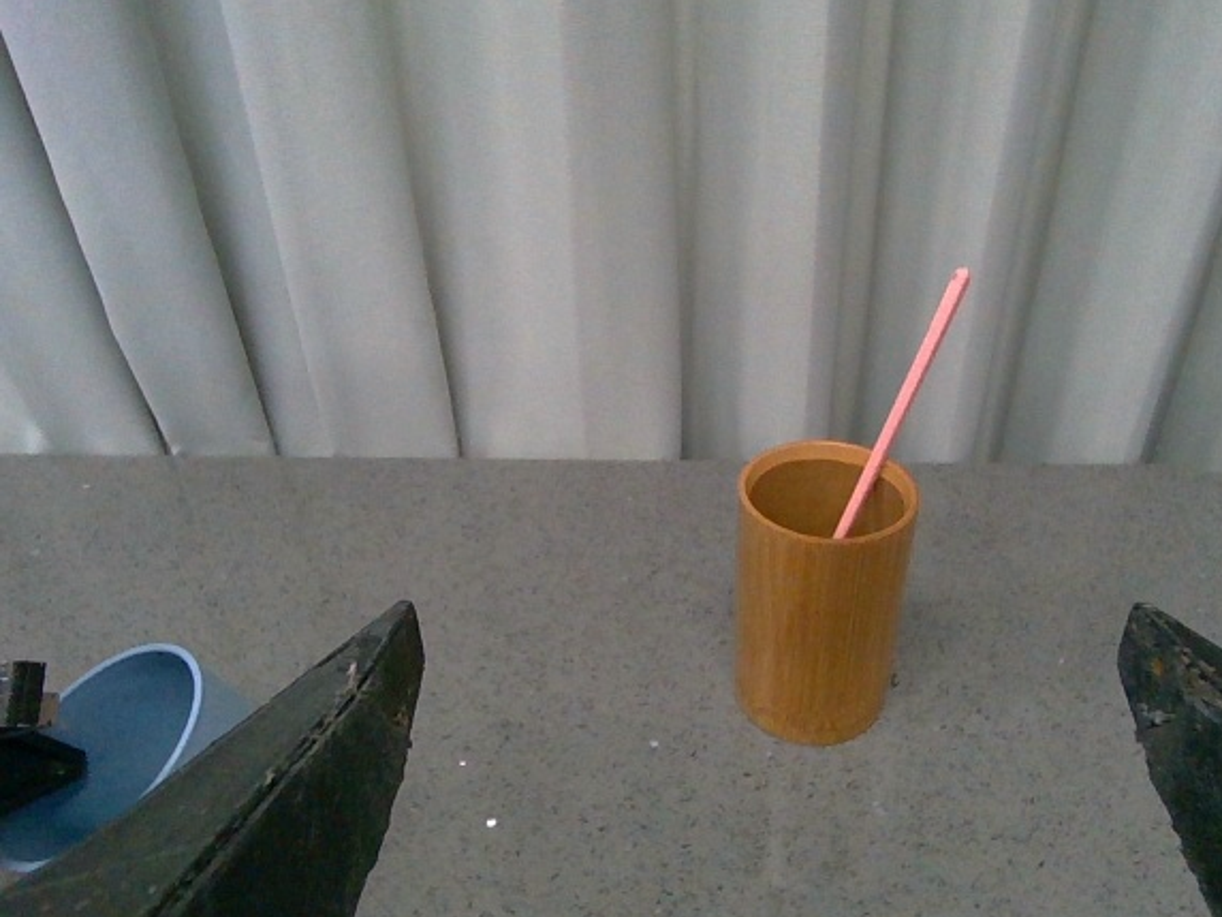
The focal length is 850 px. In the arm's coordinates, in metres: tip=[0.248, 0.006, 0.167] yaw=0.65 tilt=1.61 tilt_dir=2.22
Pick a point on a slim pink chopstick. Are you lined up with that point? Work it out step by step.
Slim pink chopstick: at (956, 289)
Going straight down, the gripper lands: below the picture
Offset right in the picture ≈ 0.114 m
Offset up in the picture ≈ 0.302 m
Picture right, in the arm's axes = (cos(yaw), sin(yaw)) = (cos(0.65), sin(0.65)) = (0.796, 0.605)
Picture up, in the arm's axes = (-sin(yaw), cos(yaw)) = (-0.605, 0.796)
Move = offset right × picture right + offset up × picture up = 0.114 × (0.796, 0.605) + 0.302 × (-0.605, 0.796) = (-0.092, 0.309) m
Goal = tip + move = (0.248, 0.006) + (-0.092, 0.309) = (0.156, 0.315) m
Distance to move = √((-0.092)² + 0.309²) = 0.322 m
Lined up (within 0.02 m)? 0.322 ≥ 0.02, so no
